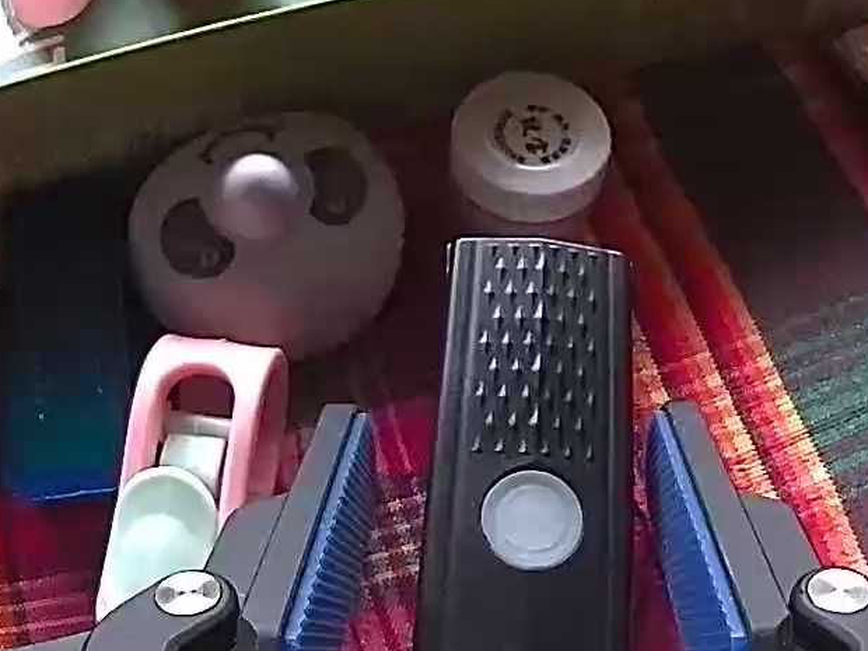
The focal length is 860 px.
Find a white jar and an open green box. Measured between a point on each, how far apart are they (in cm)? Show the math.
White jar: pixel (528, 149), depth ≈ 14.2 cm
Open green box: pixel (364, 81), depth ≈ 14.5 cm
Difference across the image ≈ 3.0 cm
Depth difference = 14.5 − 14.2 = 0.3 cm
Total distance = √(difference across the image² + depth difference²) = √(3.0² + 0.3²) = 3.0 cm
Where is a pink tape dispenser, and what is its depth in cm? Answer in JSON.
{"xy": [199, 457], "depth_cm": 10.7}
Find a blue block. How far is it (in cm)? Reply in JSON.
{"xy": [65, 347], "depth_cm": 11.8}
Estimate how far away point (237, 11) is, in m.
0.177
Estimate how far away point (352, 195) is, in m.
0.134
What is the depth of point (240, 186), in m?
0.123
